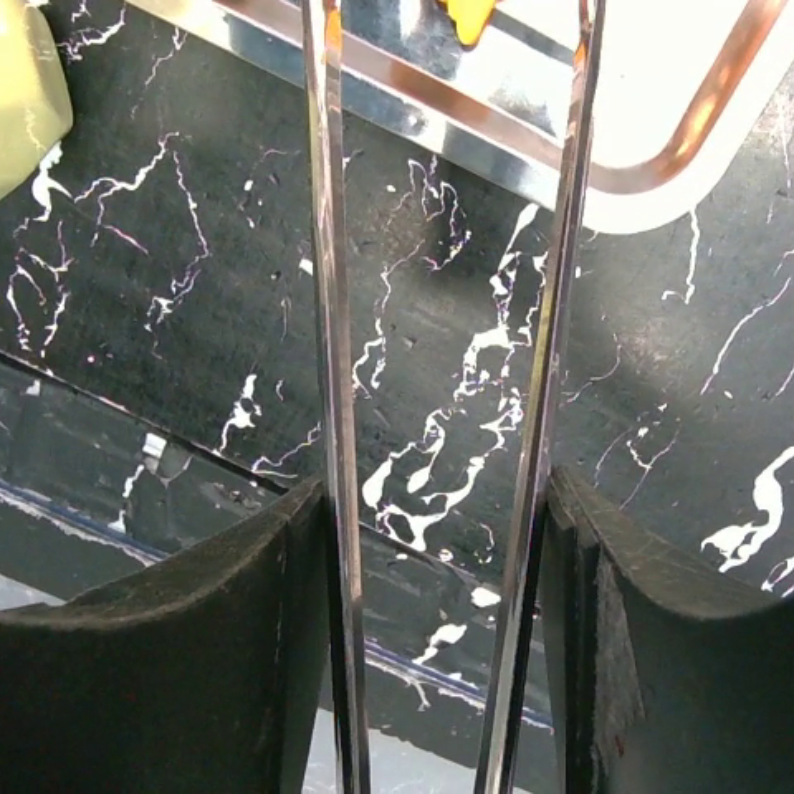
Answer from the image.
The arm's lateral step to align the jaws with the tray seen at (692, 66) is 8 centimetres right.
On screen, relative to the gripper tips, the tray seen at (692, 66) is higher.
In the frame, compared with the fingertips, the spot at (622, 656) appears lower.
